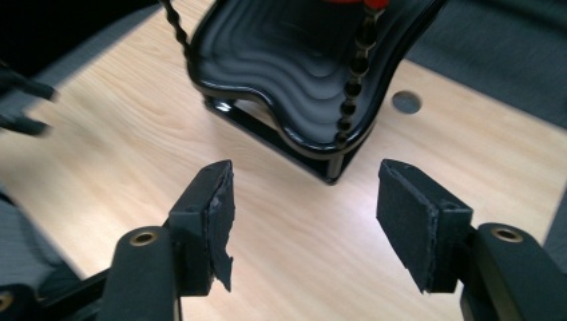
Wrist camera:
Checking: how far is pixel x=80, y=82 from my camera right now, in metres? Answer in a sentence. Looking through the camera, pixel x=80, y=82 is about 0.553 m away.
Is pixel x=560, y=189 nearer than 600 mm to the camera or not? yes
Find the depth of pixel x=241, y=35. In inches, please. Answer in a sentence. Along the camera's viewing axis, pixel x=241, y=35 is 15.5 in out.
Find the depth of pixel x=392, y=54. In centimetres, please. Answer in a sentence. The z-distance from the camera to pixel x=392, y=54 is 33.6 cm.
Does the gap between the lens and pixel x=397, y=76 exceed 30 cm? yes
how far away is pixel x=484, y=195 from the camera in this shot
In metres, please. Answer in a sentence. The range from the camera to pixel x=484, y=195 is 0.415 m.
